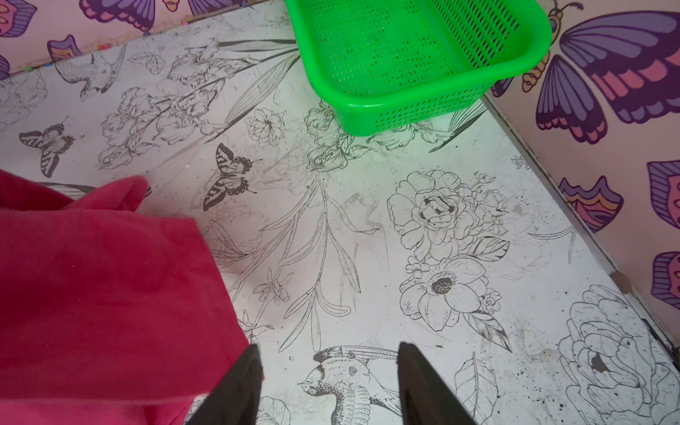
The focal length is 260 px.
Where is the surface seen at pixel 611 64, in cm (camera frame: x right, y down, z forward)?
(27.7, -14.1, 27.6)

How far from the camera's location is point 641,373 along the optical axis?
26.0cm

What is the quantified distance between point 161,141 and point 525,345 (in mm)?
490

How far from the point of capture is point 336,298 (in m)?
0.283

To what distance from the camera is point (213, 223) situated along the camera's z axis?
12.27 inches

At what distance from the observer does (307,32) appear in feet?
0.936

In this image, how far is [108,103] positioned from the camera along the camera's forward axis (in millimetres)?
376

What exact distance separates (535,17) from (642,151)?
17.1 cm

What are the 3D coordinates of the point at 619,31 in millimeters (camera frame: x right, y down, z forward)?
(271, -164, 263)

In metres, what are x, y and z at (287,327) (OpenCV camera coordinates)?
(-0.055, 0.112, 0.272)

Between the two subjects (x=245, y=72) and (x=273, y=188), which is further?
(x=245, y=72)

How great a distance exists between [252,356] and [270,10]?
0.522m

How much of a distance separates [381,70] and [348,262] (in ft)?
0.885

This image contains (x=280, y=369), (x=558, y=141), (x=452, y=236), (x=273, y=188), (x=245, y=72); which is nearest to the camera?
(x=280, y=369)

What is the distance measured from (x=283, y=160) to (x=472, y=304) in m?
0.270

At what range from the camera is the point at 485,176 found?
13.11 inches

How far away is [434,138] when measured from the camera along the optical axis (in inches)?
13.91

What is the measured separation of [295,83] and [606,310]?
45.0cm

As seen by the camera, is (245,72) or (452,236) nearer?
(452,236)

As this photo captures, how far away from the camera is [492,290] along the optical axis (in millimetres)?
286

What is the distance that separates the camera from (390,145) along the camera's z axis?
0.349 metres

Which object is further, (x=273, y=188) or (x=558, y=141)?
(x=558, y=141)

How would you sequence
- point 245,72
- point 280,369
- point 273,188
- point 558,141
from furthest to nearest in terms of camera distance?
point 245,72
point 558,141
point 273,188
point 280,369
